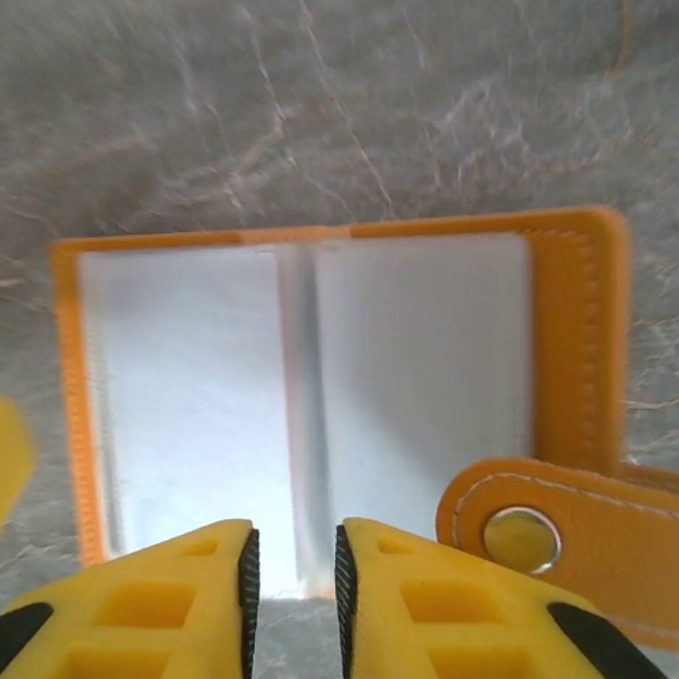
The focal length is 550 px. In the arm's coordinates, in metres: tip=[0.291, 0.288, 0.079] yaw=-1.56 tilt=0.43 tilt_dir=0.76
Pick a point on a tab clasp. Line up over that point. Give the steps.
Tab clasp: at (573, 538)
Going straight down, the gripper lands at: (356, 446)
Offset right in the picture: about 0.043 m
Offset up in the picture: about 0.007 m (measured parallel to the ground, though from here the point appears below the landing spot)
Picture right, in the arm's axes = (cos(yaw), sin(yaw)) = (cos(-1.56), sin(-1.56)) = (0.011, -1.000)
Picture up, in the arm's axes = (-sin(yaw), cos(yaw)) = (1.000, 0.011)
Move = offset right * picture right + offset up * picture up = 0.043 * (0.011, -1.000) + 0.007 * (1.000, 0.011) = (0.007, -0.043) m
Target = tip + move = (0.291, 0.288) + (0.007, -0.043) = (0.298, 0.245) m
Distance to move = sqrt(0.007^2 + (-0.043)^2) = 0.044 m
Lined up to begin with (within 0.02 m)? 0.044 >= 0.02, so no
